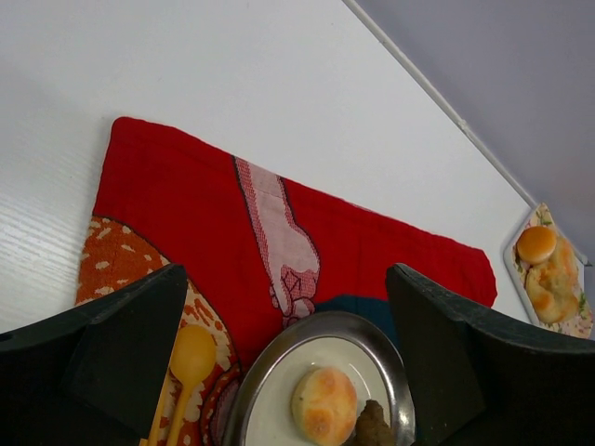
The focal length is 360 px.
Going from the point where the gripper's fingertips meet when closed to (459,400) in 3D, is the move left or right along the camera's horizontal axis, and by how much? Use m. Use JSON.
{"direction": "right", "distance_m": 0.043}

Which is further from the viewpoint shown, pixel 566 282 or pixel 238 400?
pixel 566 282

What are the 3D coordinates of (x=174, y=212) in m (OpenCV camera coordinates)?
(-0.105, -0.013, 0.303)

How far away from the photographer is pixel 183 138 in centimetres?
31.9

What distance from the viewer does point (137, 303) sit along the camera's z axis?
10.5cm

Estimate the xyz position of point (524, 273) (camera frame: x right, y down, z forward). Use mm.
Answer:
(398, 81, 639)

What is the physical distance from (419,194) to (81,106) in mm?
414

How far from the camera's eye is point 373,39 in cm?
51.9

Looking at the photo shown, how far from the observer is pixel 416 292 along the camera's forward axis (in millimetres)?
112

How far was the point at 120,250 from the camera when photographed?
0.271m

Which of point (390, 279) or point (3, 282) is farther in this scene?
point (3, 282)

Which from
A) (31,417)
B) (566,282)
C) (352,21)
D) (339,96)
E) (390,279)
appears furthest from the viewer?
(566,282)

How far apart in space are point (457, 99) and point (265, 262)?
0.471m

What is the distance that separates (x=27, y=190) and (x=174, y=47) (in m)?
0.181

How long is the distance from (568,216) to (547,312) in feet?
0.887

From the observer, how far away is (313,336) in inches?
13.46

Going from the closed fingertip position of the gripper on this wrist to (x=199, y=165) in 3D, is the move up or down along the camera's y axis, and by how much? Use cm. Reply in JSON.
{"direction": "up", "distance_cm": 7.2}

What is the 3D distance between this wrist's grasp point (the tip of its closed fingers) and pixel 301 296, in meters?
0.220

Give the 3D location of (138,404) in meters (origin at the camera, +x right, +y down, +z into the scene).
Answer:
(-0.048, 0.052, 0.106)

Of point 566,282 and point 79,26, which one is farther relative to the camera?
point 566,282

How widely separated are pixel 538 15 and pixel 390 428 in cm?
54.1

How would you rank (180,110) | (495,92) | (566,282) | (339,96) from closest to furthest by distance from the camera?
(180,110), (339,96), (495,92), (566,282)

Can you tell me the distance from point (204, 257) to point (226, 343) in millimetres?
76

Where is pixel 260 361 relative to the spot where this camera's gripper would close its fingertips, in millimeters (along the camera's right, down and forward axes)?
(-27, 95, 152)

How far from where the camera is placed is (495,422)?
0.070 meters

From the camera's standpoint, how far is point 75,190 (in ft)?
0.881

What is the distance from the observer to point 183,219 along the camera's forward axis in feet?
1.007
